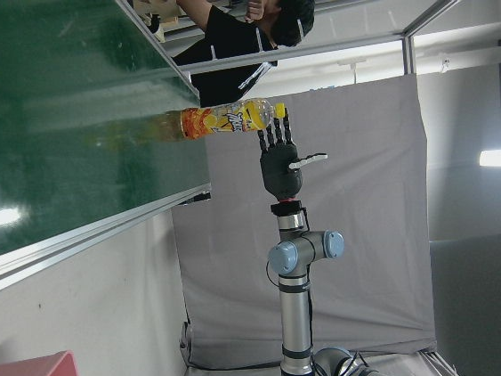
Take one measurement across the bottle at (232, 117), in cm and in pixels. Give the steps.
Actual size: about 6.0 cm
Opposite edges: (230, 103), (234, 131)
Size in the image = sqrt((234 - 230)^2 + (131 - 103)^2) = 28 px
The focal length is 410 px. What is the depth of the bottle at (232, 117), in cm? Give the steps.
Depth = focal length * actual size / size in the image = 410 * 6.0 / 28 = 87.9 cm
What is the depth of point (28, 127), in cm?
26.6
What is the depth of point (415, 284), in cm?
150.2
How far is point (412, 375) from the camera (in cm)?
139.2
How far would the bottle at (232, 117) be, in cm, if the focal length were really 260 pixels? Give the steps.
Depth = focal length * actual size / size in the image = 260 * 6.0 / 28 = 55.7 cm
